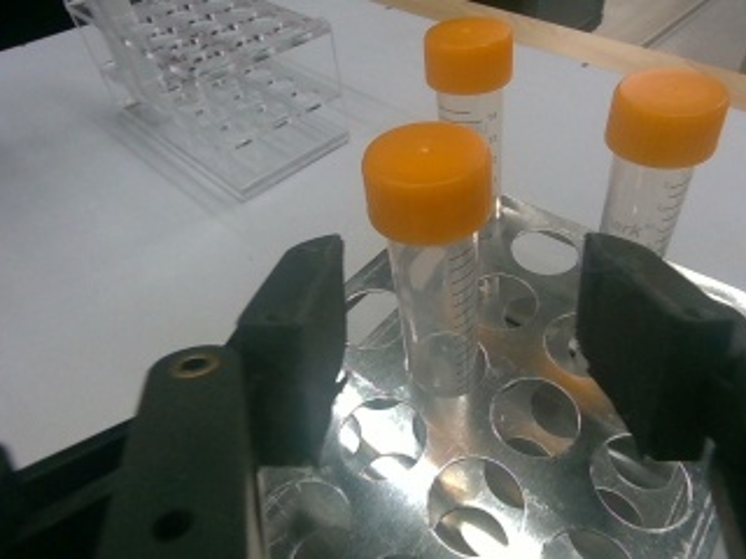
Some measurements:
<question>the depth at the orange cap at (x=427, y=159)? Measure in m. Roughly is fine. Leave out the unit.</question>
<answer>0.08</answer>
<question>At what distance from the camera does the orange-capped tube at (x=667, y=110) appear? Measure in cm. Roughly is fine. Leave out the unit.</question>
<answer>9</answer>
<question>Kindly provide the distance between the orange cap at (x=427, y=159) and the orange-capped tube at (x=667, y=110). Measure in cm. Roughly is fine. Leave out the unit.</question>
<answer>5</answer>
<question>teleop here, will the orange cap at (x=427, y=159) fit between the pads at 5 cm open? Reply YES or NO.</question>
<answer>YES</answer>
